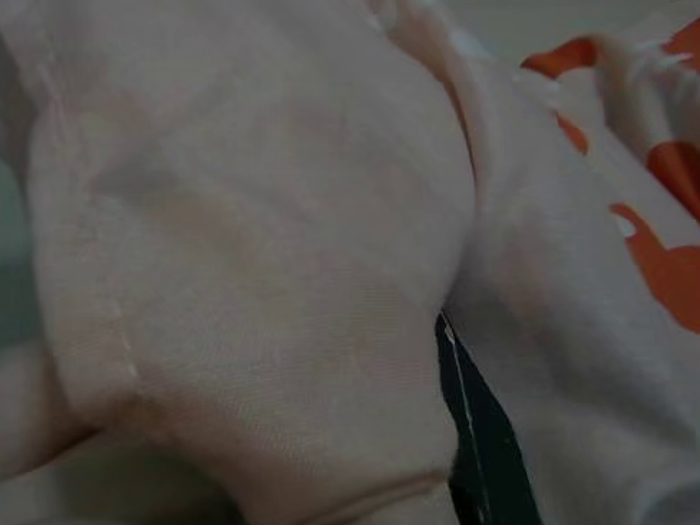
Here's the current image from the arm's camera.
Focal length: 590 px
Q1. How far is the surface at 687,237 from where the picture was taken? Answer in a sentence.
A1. The distance between the lens and the surface at 687,237 is 14.6cm.

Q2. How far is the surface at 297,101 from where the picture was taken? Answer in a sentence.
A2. The distance between the lens and the surface at 297,101 is 8.5cm.

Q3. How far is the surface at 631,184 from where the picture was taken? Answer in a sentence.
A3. The distance between the lens and the surface at 631,184 is 15.8cm.

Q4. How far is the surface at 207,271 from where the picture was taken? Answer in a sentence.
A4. The distance between the lens and the surface at 207,271 is 6.3cm.

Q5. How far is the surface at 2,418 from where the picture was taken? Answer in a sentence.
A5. The distance between the lens and the surface at 2,418 is 8.6cm.

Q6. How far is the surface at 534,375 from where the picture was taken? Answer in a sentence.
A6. The distance between the lens and the surface at 534,375 is 9.6cm.

